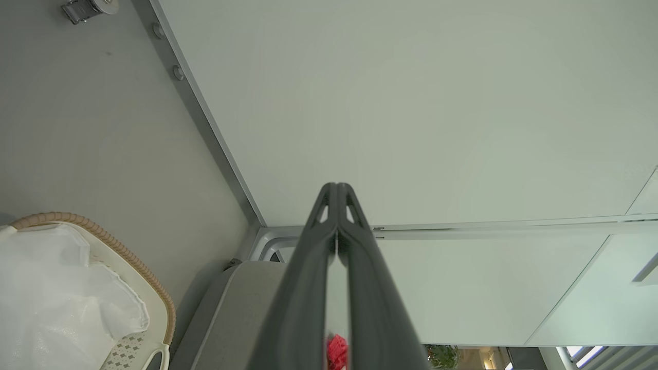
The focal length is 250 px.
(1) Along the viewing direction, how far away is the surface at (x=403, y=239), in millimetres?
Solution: 854 mm
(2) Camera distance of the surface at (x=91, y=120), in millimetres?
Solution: 431 mm
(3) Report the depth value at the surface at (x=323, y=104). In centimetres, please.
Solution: 59.2 cm
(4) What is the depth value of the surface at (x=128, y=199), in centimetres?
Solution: 49.2 cm
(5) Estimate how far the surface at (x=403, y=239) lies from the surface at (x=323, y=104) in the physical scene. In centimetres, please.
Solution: 53.7 cm
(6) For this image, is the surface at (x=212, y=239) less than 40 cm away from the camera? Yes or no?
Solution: no
